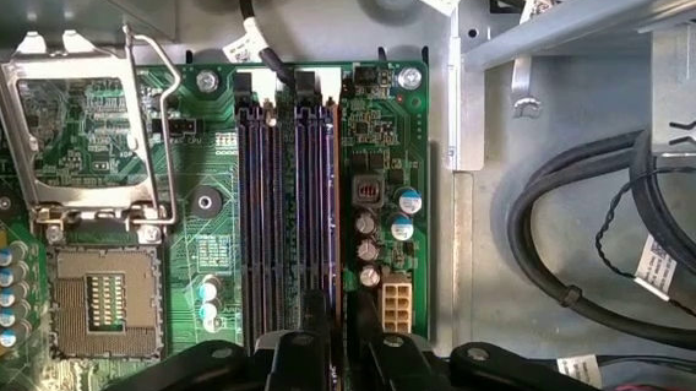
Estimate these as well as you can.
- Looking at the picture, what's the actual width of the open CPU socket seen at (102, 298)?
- 3.9 cm.
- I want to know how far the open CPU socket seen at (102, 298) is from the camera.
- 17.9 cm.
